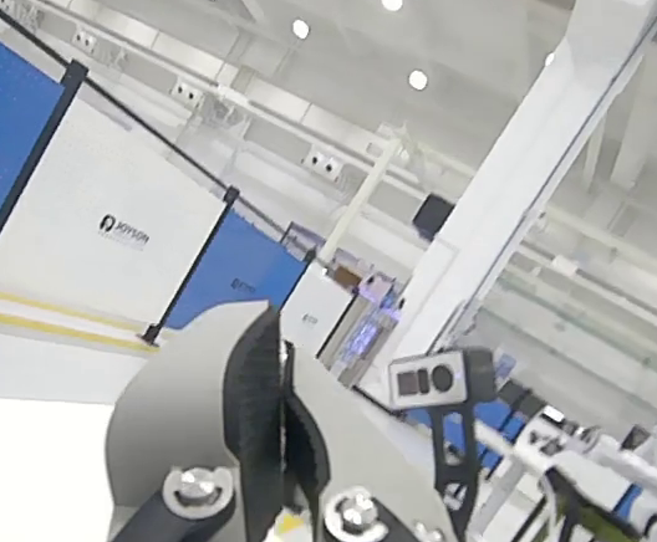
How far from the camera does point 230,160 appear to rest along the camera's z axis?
22.799 ft

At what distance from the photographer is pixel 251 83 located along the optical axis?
22.941 feet

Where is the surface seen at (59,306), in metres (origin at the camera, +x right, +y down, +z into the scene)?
(-1.411, 0.179, 3.054)

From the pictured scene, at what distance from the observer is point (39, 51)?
95.28 inches

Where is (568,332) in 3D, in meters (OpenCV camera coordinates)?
(2.464, 0.633, 6.172)

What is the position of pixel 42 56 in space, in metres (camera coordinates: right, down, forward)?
(-1.157, -0.868, 2.476)

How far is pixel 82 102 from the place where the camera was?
2.620 meters

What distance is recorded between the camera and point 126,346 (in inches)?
131.21

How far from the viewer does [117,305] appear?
3.438m

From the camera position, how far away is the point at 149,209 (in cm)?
325.6

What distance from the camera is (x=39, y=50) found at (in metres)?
2.421

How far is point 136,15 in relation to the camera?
23.530 feet
